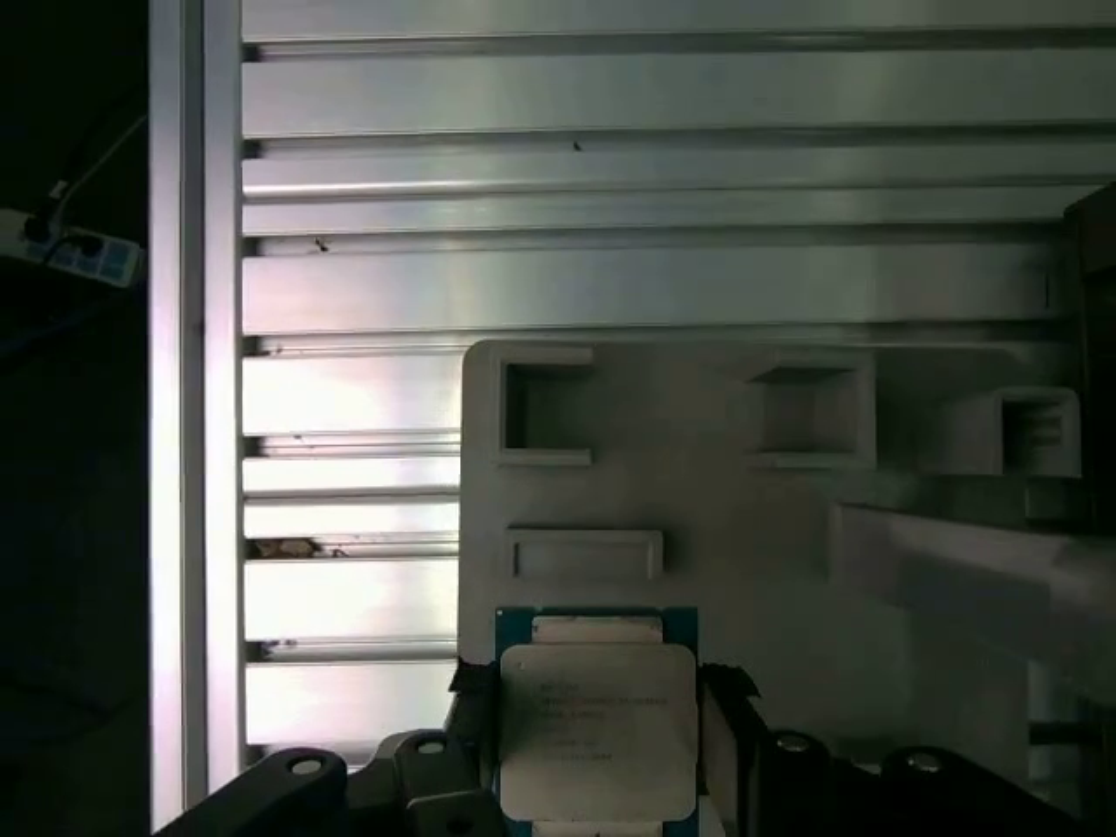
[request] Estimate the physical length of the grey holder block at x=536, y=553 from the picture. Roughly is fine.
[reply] Around 56 millimetres.
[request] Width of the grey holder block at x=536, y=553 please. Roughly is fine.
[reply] Around 18 millimetres.
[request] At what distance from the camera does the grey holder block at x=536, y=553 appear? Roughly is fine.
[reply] Around 249 millimetres.
